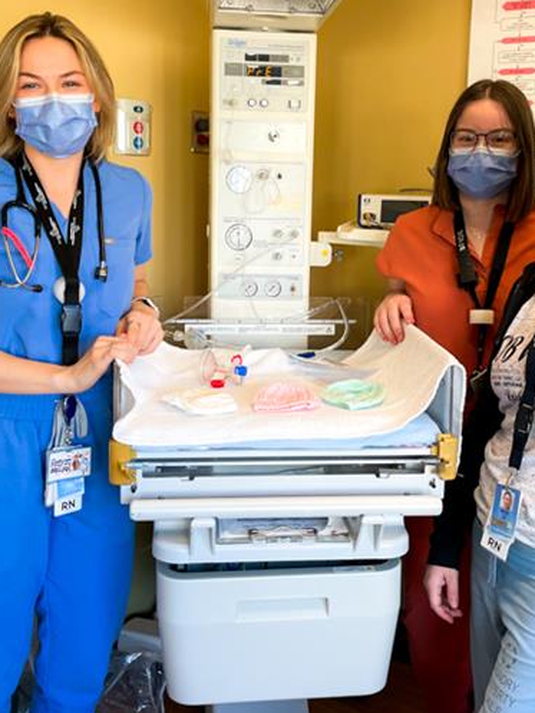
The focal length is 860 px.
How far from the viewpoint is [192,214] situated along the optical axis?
8.64 ft

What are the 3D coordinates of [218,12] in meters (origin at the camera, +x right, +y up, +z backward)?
(-0.12, 0.84, -2.11)

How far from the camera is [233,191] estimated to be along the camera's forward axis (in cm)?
224

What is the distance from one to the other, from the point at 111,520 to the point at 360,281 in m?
1.36

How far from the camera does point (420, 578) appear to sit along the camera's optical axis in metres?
1.90

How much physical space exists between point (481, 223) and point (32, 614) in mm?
1199

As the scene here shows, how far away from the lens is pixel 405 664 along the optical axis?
2.60 metres

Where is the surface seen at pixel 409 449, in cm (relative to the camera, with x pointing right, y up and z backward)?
(22, -14, -129)

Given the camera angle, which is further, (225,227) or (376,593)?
(225,227)

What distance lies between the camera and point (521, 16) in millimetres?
2260

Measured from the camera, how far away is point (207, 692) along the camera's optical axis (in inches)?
55.0

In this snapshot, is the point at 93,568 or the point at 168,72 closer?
the point at 93,568

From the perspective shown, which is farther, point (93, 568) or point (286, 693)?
point (93, 568)

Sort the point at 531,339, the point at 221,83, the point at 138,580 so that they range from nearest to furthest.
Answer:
1. the point at 531,339
2. the point at 221,83
3. the point at 138,580

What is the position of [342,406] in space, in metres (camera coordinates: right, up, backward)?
(0.12, -0.08, -1.39)

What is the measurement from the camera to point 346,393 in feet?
4.67

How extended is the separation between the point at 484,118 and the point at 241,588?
40.3 inches

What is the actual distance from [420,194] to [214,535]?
4.36ft

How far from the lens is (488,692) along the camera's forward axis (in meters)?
1.34

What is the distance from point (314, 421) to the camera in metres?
1.28

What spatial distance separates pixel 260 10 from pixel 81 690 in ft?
5.28

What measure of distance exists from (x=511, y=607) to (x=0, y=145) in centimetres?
121

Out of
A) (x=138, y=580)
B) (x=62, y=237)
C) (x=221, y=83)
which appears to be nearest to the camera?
(x=62, y=237)
